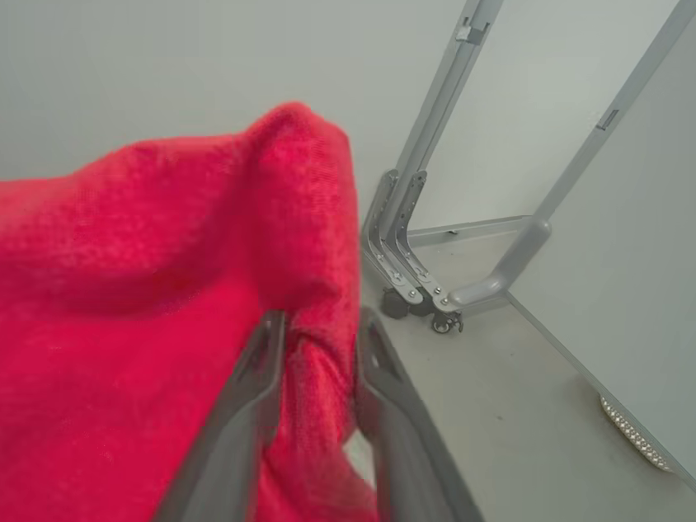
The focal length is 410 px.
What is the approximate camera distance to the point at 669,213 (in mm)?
610

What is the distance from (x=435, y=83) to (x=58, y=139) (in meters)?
0.590

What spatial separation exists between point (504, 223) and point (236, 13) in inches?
35.13

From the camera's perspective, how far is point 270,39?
1.818 ft

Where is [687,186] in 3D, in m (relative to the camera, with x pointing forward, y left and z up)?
(0.588, -0.461, 0.101)

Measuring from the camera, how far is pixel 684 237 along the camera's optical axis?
596mm

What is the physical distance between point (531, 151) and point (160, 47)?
826mm

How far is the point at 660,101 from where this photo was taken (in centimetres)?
60.2

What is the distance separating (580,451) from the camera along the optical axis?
2.245 feet

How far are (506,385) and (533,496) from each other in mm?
193

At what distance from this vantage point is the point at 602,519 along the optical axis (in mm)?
600

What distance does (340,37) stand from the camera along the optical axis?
1.969 ft

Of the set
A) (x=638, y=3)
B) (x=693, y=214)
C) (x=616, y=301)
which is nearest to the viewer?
(x=693, y=214)

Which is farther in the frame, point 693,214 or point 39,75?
point 693,214

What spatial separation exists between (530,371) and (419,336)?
8.95 inches

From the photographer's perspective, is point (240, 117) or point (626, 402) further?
point (626, 402)

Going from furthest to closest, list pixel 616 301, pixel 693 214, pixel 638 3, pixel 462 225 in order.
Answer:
1. pixel 462 225
2. pixel 638 3
3. pixel 616 301
4. pixel 693 214

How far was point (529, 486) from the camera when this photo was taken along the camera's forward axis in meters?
0.601

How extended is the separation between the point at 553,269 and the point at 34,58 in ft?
2.704

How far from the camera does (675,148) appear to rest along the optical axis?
1.948 ft

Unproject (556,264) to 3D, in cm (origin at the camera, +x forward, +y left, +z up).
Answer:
(75.0, -36.5, -0.7)

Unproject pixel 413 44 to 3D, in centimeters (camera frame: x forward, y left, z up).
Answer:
(66.6, -10.1, 34.3)

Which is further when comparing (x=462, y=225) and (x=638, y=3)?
(x=462, y=225)
